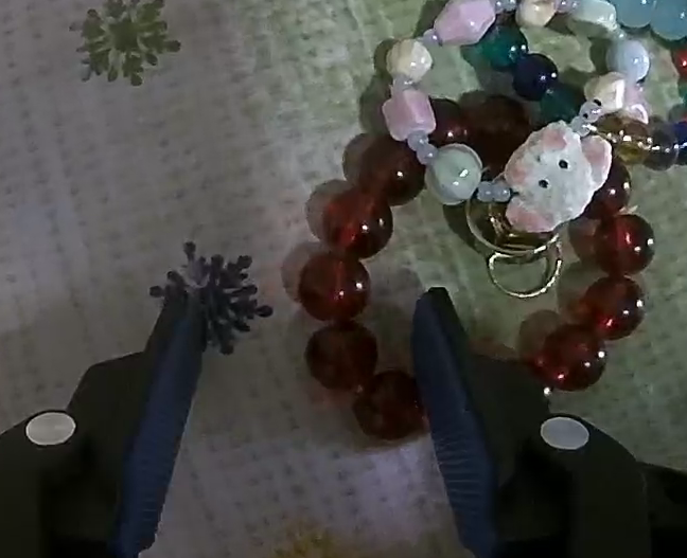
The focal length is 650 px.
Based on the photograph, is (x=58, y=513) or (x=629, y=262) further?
(x=629, y=262)

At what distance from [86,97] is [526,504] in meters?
0.109

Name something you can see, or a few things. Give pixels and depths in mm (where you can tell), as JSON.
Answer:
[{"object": "dark red bracelet", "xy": [347, 291]}, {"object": "white cat charm", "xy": [553, 180], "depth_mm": 115}]

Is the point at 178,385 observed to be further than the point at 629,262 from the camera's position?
No

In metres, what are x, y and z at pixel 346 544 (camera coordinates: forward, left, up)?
(0.118, -0.001, -0.051)

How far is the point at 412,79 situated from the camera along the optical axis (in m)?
0.127

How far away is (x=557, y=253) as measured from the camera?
0.424ft

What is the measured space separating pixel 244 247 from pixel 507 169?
5.1 cm

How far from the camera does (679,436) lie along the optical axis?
128 millimetres

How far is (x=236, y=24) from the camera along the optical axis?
127mm

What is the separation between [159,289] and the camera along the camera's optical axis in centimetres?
12.0

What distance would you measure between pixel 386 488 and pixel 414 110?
0.236 ft

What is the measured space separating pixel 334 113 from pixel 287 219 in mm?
24

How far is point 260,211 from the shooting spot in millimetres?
124

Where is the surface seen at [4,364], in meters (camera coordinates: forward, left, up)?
(0.115, 0.065, -0.019)

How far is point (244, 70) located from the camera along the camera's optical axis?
0.126 meters

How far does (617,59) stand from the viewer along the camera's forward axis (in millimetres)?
133

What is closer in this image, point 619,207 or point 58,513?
point 58,513
